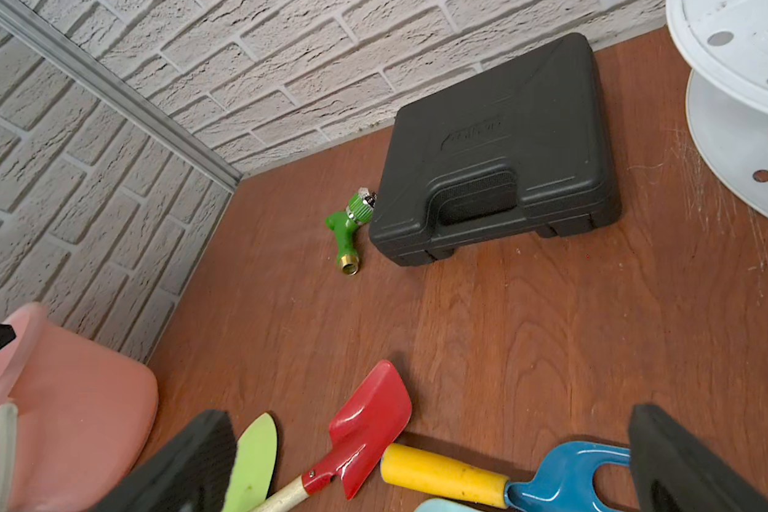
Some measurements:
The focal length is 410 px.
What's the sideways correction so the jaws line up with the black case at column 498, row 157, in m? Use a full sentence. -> Measured left/right from the fingertips, the black case at column 498, row 157 sits 0.054 m to the right.
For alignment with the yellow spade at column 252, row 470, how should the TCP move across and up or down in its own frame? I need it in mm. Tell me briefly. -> It's 192 mm to the left and 341 mm down.
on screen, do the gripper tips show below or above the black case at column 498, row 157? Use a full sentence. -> In the camera image, the gripper tips are below the black case at column 498, row 157.
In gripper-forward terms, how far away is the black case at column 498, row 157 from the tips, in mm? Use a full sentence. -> The remaining forward travel before the fingers are even with the black case at column 498, row 157 is 282 mm.
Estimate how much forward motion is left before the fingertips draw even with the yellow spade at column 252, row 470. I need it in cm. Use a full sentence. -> The remaining forward travel before the fingers are even with the yellow spade at column 252, row 470 is 20.3 cm.
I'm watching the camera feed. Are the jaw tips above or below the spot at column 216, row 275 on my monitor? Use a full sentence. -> In the picture, the jaw tips are below the spot at column 216, row 275.
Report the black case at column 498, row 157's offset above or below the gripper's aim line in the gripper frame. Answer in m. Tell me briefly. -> It's 0.046 m down in the gripper's frame.
